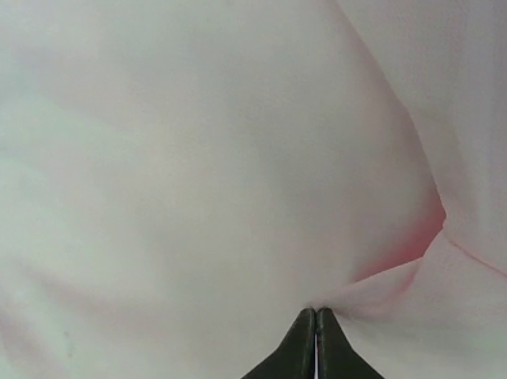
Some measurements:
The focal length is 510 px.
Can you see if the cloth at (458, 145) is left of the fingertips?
no
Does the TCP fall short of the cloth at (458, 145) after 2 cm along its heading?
yes
